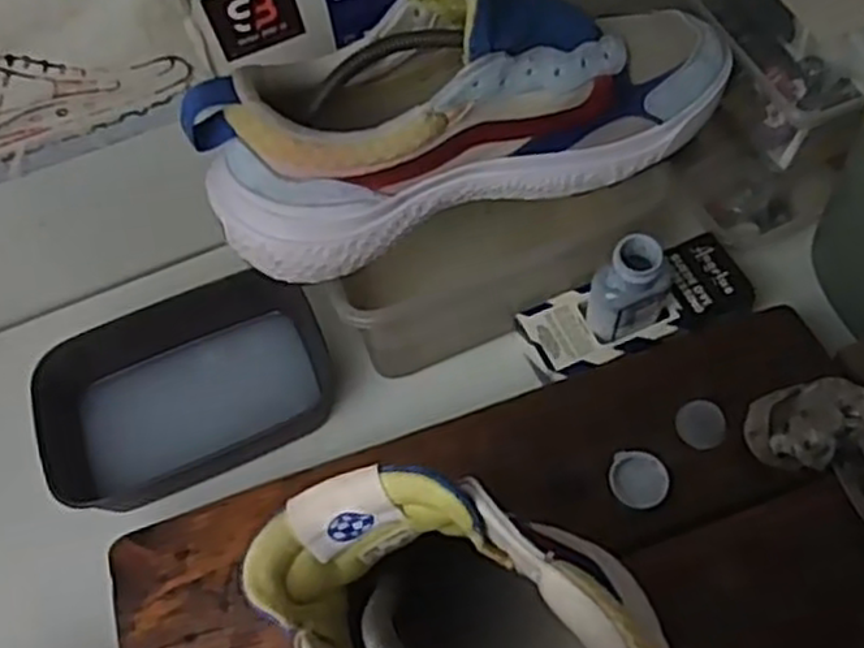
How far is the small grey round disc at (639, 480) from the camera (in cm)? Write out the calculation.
Edges: (607, 480), (671, 480)
True span ≈ 3.3 cm
Span in the image = 671 - 607 = 64 px
Focal length ≈ 870 px
Distance = focal length · true span / span in the image = 870 · 3.3 / 64 = 44.9 cm
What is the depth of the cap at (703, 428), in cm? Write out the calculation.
Edges: (674, 425), (727, 425)
True span ≈ 2.9 cm
Span in the image = 727 - 674 = 53 px
Distance = focal length · true span / span in the image = 870 · 2.9 / 53 = 47.6 cm
